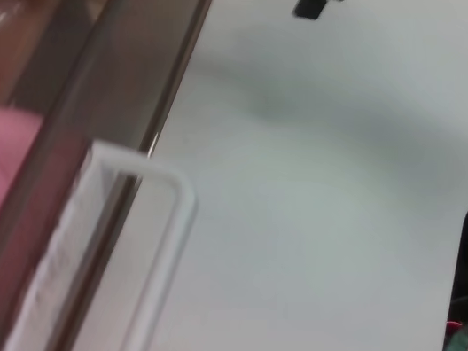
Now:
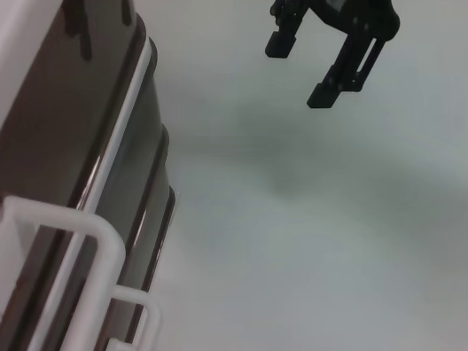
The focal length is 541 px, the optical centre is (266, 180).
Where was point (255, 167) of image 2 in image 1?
[216, 113]
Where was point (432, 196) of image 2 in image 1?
[387, 150]
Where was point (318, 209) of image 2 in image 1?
[273, 157]
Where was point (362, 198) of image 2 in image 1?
[318, 148]
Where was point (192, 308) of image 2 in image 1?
[142, 241]
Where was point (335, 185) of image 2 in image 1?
[292, 135]
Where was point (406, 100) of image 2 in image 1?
[373, 56]
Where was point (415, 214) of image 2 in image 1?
[368, 167]
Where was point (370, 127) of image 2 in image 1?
[334, 80]
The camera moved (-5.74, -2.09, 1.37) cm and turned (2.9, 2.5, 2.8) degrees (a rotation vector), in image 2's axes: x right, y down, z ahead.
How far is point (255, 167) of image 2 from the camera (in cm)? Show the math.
Same point in image 1: (216, 113)
Lens distortion: small
Corrected for the turn = (216, 113) rotated by (-2.9, -2.5, -2.8) degrees = (190, 143)
Parallax in x = 190 - 255 = -65 px
Pixels from centre = 190 - 266 = -76 px
Depth = (focal length × move right - pixels from centre × move ahead) / parallax = (541 × (-5.74) - (-76) × 1.37) / (-65) = (-3105.34 - (-104.12)) / (-65) = -3001.22 / (-65) = 46.2 cm
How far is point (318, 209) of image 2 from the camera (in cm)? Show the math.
Same point in image 1: (273, 157)
Lens distortion: small
Corrected for the turn = (273, 157) rotated by (-2.9, -2.5, -2.8) degrees = (249, 185)
Parallax in x = 249 - 318 = -69 px
Pixels from centre = 249 - 266 = -17 px
Depth = (focal length × move right - pixels from centre × move ahead) / parallax = (541 × (-5.74) - (-17) × 1.37) / (-69) = (-3105.34 - (-23.29)) / (-69) = -3082.05 / (-69) = 44.7 cm
